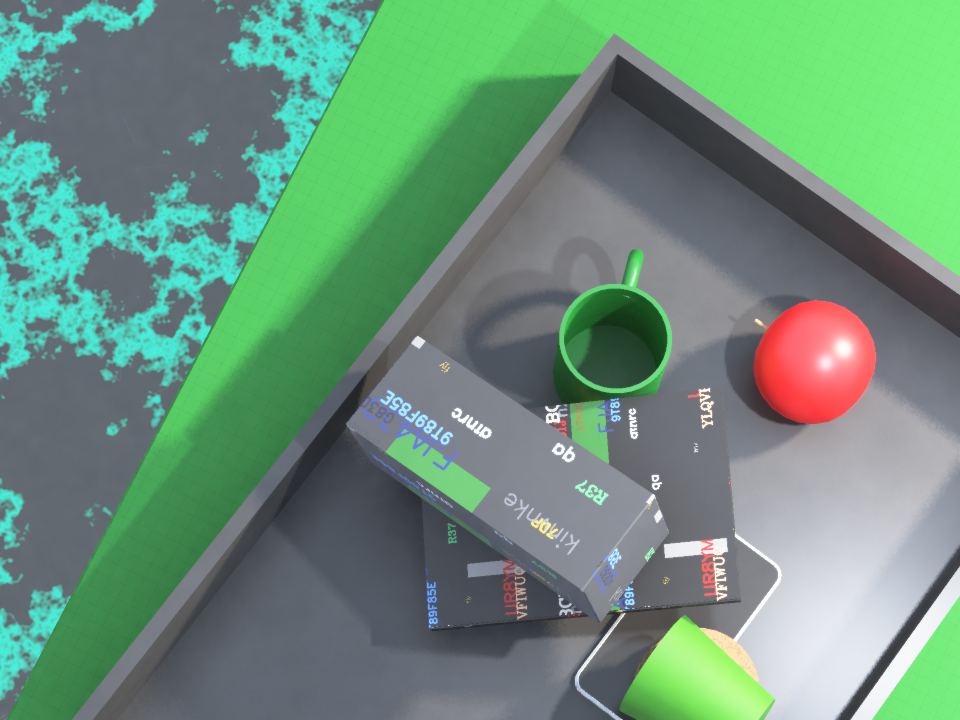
Q1. Not the pixel distance, the real one: how far is the mug near [612, 342] from the box near [509, 478]?
A1. ~0.20 meters

Q2. depth of the box near [509, 478]
A2. ~1.53 meters

Q3. distance camera the cup near [694, 682]
A3. ~1.55 meters

Q4. Please tell me the depth of the mug near [612, 342] as seen from the camera.
A4. ~1.69 meters

Q5. Is distance camera to pixel [390, 344] smaller than 2 meters?
A5. Yes

Q6. Can you tell if pixel [716, 203] is more than 3 meters away from the camera?
A6. No

Q7. What distance is pixel [818, 390] from the camera at?
A7. ~1.62 meters

Q8. Checking: how far is pixel [757, 619] from my camera right now?
A8. ~1.65 meters

